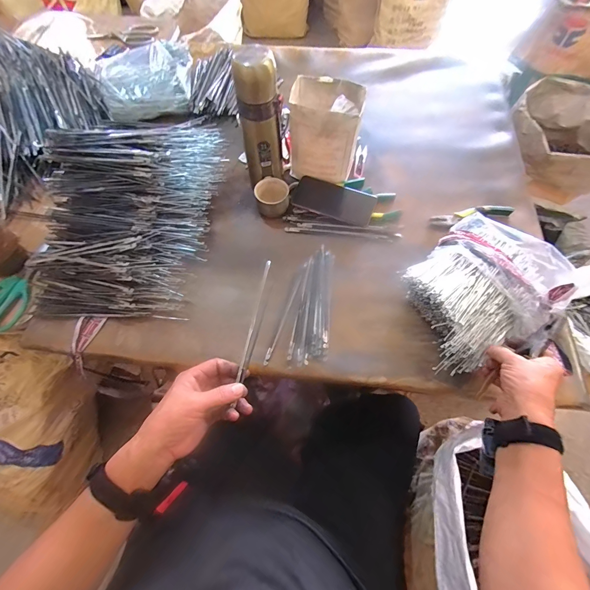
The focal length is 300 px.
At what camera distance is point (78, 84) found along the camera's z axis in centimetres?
65.3

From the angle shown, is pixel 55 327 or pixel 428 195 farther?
pixel 428 195

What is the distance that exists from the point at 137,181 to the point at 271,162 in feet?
0.734

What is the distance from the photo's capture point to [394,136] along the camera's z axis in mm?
690

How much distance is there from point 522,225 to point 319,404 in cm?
69.3

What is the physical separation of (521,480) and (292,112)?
1.877 ft

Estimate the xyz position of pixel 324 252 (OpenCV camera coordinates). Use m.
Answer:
(0.053, -0.076, 0.551)

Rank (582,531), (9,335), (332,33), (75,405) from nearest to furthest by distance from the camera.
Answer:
(582,531) < (9,335) < (75,405) < (332,33)

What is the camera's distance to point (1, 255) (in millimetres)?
495

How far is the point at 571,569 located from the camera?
0.871ft

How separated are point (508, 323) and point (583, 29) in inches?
45.96

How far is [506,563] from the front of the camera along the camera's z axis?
0.928ft

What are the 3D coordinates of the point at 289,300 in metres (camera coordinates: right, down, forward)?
(-0.009, 0.010, 0.509)

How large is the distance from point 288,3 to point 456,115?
174.8 centimetres

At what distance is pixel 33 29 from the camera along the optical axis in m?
0.852

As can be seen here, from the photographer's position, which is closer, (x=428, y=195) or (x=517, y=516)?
(x=517, y=516)

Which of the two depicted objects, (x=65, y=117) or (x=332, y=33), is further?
(x=332, y=33)

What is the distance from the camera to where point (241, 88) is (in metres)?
0.434

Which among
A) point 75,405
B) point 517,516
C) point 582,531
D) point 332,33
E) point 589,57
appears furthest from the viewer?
point 332,33

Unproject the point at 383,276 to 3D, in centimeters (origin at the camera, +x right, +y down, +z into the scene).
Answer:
(15.1, -3.2, 51.9)

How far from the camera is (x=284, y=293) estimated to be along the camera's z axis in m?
0.517

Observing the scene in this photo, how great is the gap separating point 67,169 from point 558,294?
782 mm

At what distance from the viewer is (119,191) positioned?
49.5 cm
